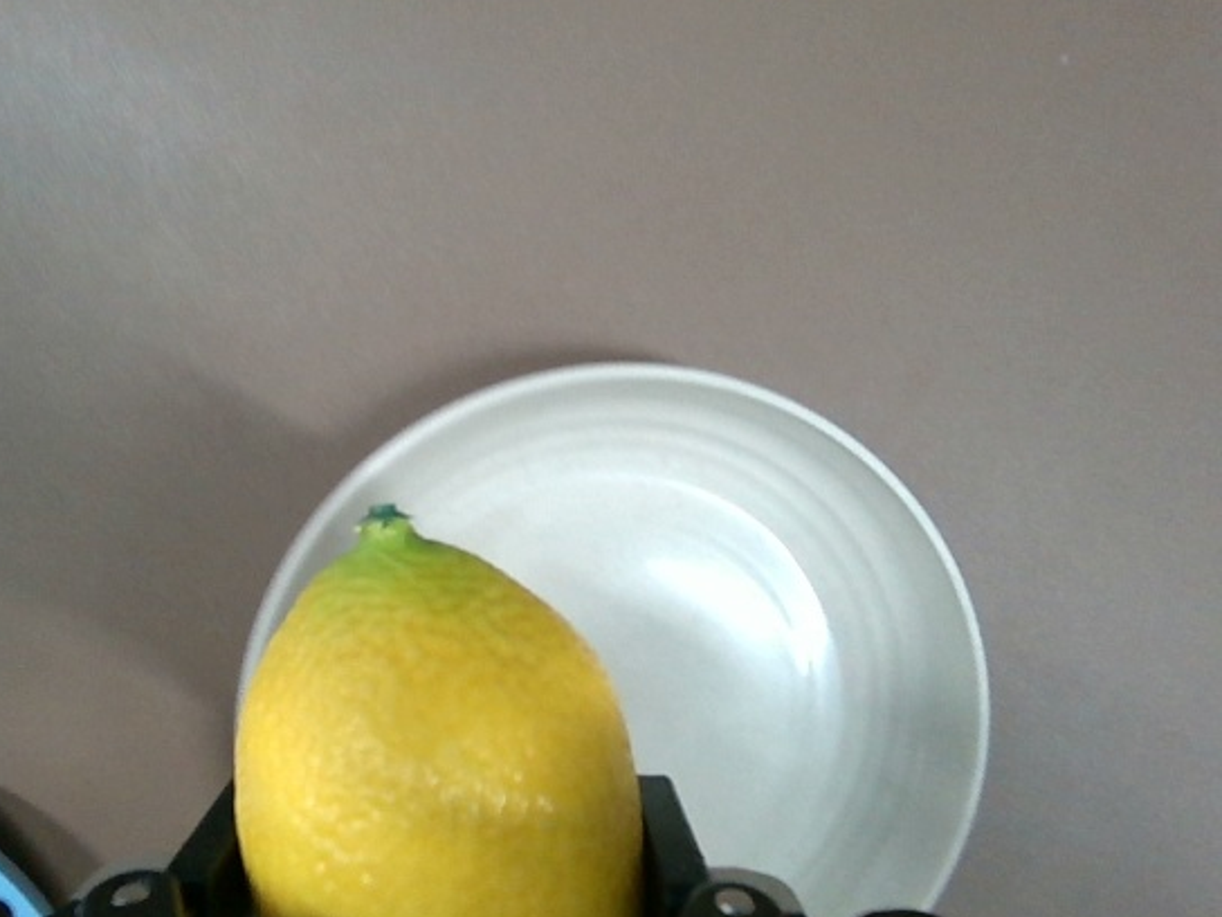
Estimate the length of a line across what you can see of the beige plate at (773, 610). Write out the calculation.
Real size ≈ 18.5 cm
Edges: (348, 476), (987, 741)
Apparent size = √((987 - 348)² + (741 - 476)²) = 692 px
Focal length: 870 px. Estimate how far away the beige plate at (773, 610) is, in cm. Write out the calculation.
Distance = focal length × real size / apparent size = 870 × 18.5 / 692 = 23.3 cm
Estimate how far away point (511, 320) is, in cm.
23.4
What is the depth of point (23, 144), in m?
0.220
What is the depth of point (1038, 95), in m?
0.235
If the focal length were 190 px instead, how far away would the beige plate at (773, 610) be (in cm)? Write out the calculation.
Distance = focal length × real size / apparent size = 190 × 18.5 / 692 = 5.1 cm
